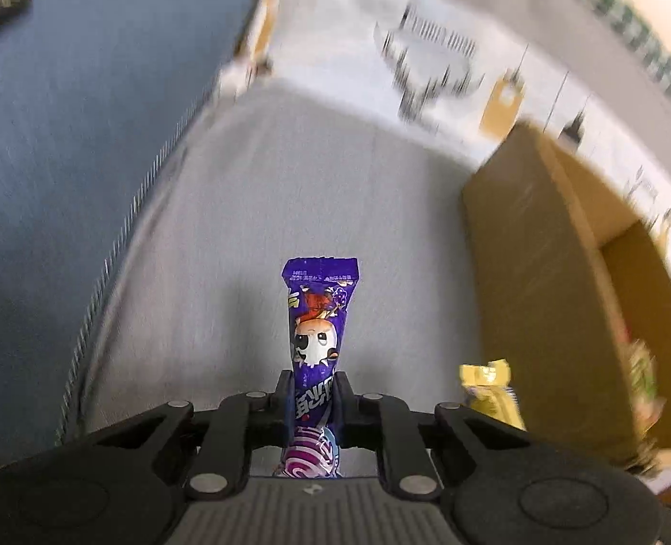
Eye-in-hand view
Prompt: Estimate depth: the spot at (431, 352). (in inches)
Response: 10.4

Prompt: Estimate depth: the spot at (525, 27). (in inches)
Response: 16.9

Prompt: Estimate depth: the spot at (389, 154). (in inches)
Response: 15.4

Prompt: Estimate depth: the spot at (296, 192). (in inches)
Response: 12.0

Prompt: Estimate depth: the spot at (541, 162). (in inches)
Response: 10.9

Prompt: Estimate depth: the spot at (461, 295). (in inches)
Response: 12.3

